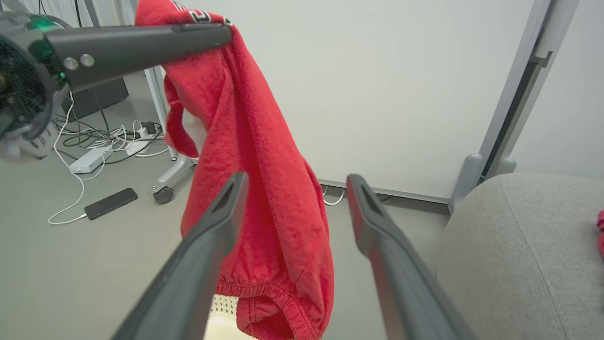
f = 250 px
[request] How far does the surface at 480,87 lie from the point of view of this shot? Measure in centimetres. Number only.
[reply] 56.9
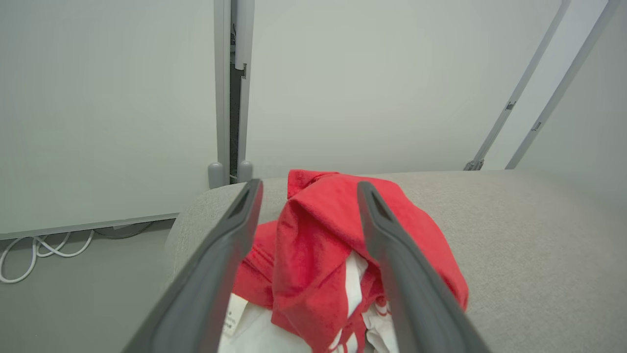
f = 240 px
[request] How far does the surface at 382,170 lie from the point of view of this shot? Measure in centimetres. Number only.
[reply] 91.7
